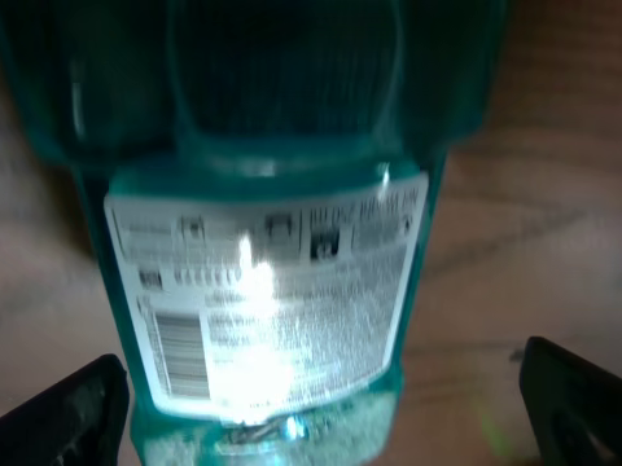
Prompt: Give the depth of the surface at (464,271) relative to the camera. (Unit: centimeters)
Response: 14 cm

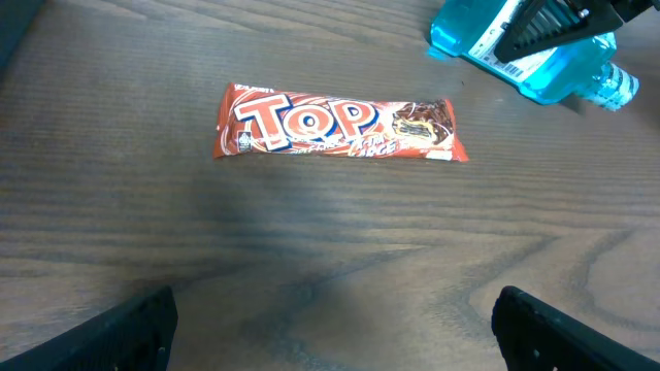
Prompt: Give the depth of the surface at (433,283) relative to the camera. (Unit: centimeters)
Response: 20 cm

